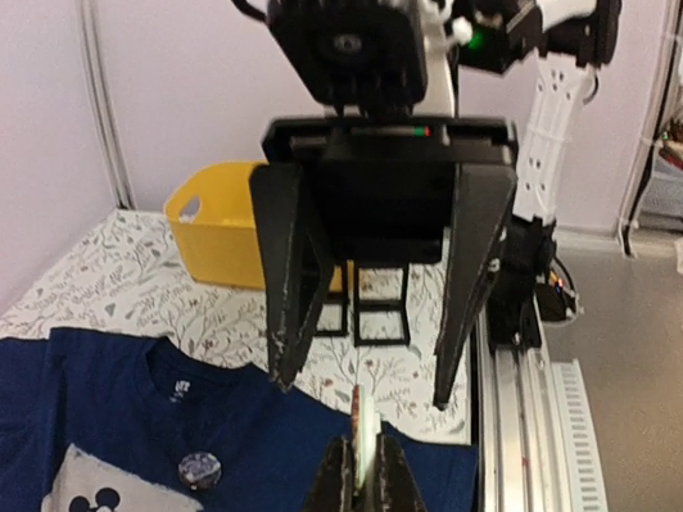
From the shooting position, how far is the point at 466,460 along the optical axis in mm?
390

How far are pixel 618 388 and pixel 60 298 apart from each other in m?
0.808

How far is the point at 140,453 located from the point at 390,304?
14.28 inches

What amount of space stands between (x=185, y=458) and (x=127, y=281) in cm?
35.0

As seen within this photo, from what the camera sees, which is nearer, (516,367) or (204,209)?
(516,367)

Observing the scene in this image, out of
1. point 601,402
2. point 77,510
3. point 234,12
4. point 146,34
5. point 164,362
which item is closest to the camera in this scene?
point 77,510

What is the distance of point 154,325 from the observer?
1.857 feet

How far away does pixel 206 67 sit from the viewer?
0.705 metres

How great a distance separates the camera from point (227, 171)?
728 mm

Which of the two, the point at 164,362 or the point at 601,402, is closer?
the point at 601,402

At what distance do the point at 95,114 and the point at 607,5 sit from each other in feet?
2.921

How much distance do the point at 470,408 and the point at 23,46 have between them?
864mm

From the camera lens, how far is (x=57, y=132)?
2.210 ft

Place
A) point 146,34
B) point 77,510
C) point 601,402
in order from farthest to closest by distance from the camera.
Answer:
1. point 146,34
2. point 601,402
3. point 77,510

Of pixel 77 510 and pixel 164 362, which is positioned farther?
pixel 164 362

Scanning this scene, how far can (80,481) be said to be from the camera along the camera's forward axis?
360mm

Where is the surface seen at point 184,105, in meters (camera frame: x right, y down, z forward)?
(-0.299, -0.279, 0.757)

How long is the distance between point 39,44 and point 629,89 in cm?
100.7

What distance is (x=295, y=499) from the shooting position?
1.189 feet

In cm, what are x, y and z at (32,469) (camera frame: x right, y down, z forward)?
(-34.0, 23.8, 36.2)

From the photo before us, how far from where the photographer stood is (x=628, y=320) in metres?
0.535

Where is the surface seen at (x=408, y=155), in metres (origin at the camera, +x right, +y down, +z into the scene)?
(0.023, -0.035, 0.149)

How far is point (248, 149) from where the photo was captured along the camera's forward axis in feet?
2.567
